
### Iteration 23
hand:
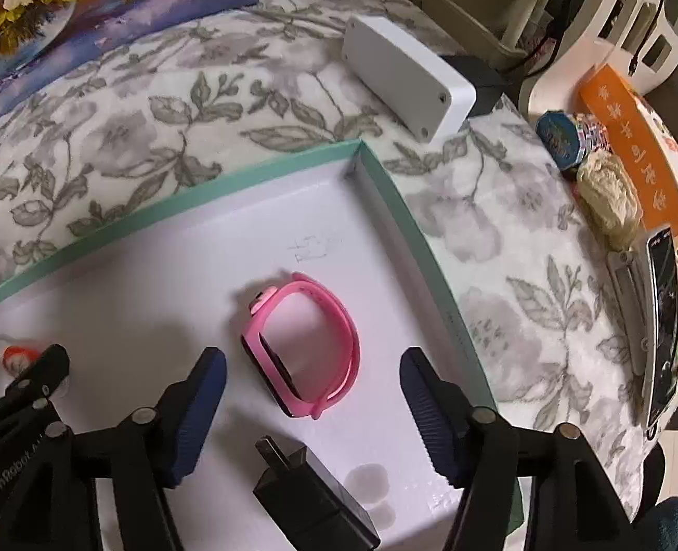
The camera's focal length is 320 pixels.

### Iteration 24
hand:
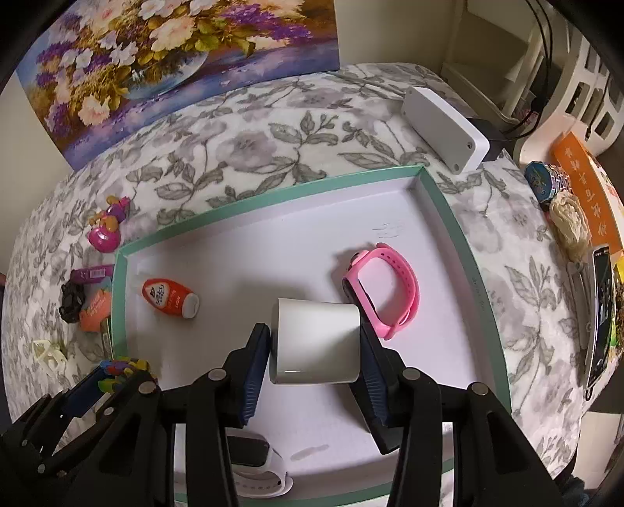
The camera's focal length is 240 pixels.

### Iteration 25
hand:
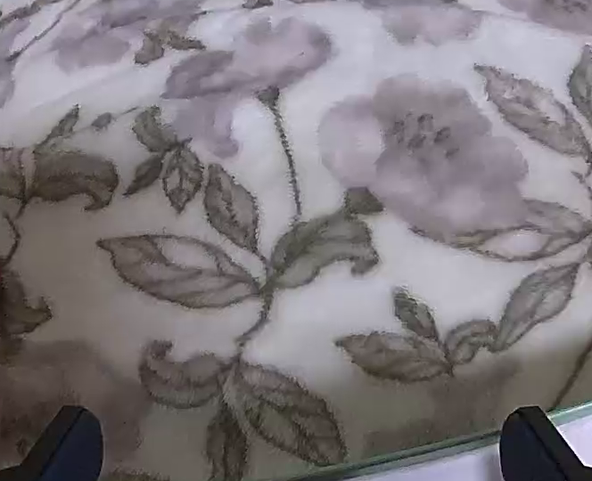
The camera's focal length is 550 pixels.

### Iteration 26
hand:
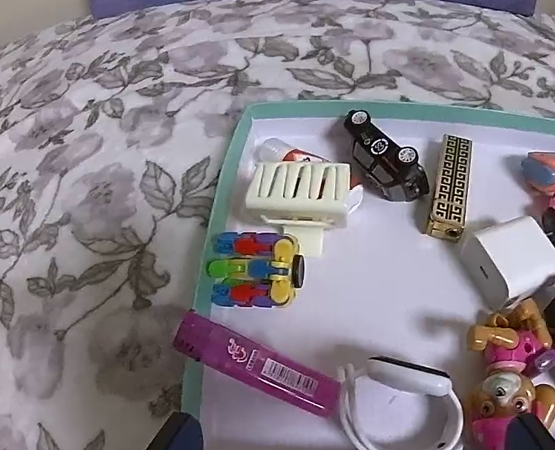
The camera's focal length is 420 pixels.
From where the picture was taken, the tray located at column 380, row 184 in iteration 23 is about 16.4 cm away.
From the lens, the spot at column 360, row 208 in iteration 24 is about 19.3 cm away.
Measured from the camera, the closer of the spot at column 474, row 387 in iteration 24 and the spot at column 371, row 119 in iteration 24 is the spot at column 474, row 387 in iteration 24.
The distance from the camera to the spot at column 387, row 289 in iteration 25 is 16.5 cm.
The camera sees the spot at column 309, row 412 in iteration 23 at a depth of 12.8 cm.
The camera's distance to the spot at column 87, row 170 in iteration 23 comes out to 17.1 cm.
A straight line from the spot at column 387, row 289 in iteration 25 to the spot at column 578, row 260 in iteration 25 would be 6.5 cm long.
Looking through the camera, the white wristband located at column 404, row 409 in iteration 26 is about 17.9 cm away.
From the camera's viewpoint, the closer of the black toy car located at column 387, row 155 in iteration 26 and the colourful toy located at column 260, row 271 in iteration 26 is the colourful toy.
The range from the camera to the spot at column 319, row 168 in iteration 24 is 21.4 cm.
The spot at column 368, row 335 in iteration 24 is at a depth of 10.6 cm.
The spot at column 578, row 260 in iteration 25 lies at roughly 16.2 cm from the camera.
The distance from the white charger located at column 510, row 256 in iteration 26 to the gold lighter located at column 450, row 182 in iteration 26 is 6.5 cm.
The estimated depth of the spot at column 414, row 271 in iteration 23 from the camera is 16.1 cm.
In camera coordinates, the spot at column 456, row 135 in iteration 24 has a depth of 17.6 cm.
